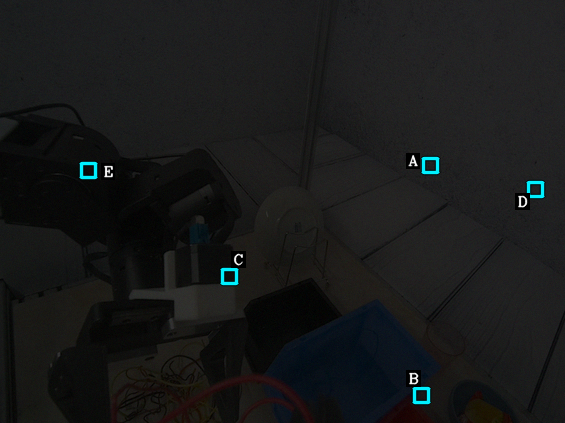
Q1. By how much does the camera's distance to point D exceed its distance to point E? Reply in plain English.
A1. Something like 21 centimeters.

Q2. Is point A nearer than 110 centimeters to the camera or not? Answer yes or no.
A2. Yes

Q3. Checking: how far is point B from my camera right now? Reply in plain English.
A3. It's about 50 centimeters away.

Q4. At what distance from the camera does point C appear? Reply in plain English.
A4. Maybe 20 centimeters.

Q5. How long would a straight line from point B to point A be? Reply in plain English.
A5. roughly 41 centimeters

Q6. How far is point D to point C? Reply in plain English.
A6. I get 50 centimeters.

